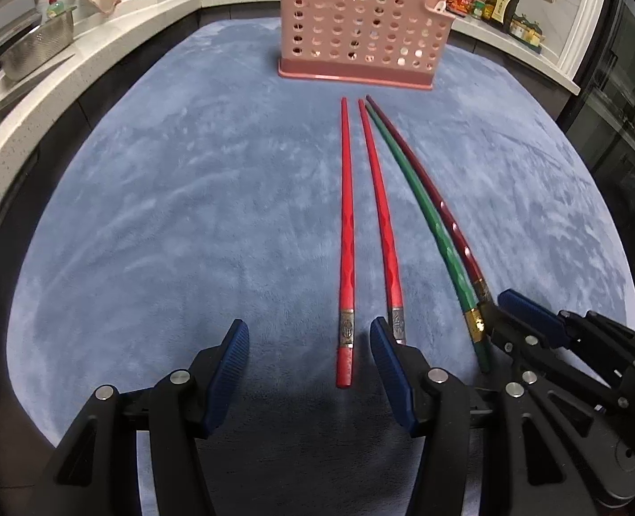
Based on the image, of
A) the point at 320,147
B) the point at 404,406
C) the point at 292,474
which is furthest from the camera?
the point at 320,147

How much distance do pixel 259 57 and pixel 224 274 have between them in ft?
0.976

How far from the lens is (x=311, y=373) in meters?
0.128

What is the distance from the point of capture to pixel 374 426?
11.7cm

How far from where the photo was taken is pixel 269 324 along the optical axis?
138mm

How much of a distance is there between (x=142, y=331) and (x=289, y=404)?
0.090 metres

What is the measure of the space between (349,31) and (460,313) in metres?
0.267

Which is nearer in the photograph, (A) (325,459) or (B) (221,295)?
(A) (325,459)

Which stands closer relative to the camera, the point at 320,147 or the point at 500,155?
the point at 320,147

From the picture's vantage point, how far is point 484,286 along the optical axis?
0.153 metres

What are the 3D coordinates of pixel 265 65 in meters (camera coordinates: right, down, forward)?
(-0.061, -0.230, 0.266)

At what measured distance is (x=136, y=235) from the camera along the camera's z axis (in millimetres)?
153

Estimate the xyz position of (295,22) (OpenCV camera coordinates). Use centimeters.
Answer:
(-1.9, -22.8, 19.2)

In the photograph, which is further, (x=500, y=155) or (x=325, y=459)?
(x=500, y=155)

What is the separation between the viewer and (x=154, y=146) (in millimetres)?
192

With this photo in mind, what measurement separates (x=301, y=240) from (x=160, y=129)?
0.178 meters

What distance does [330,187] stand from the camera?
181mm

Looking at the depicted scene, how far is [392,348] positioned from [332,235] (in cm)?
8.4

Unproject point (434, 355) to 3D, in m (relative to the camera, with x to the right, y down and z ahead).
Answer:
(0.065, 0.054, 0.135)

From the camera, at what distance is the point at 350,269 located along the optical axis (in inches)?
5.99

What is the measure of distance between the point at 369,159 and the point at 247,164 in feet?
0.298

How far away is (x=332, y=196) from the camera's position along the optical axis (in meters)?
0.177

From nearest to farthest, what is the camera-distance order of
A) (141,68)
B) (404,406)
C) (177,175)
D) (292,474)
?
(404,406) < (292,474) < (177,175) < (141,68)
